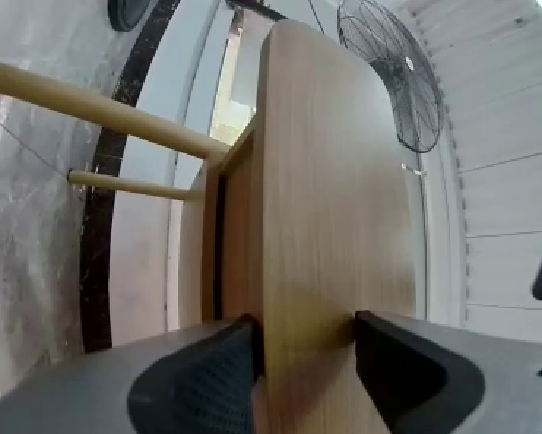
Check whether the wooden panel near (314, 202) lies at a greater depth than the spot at pixel (183, 103). No.
Can you estimate how far the spot at pixel (155, 276) is from the wooden panel near (314, 202) in centimetres? 77 centimeters.
From where this photo was taken, how far away is the spot at pixel (113, 259) in centimetres? 66 centimeters.
The spot at pixel (494, 157) is how far from the camera in centimetres? 153 centimeters.
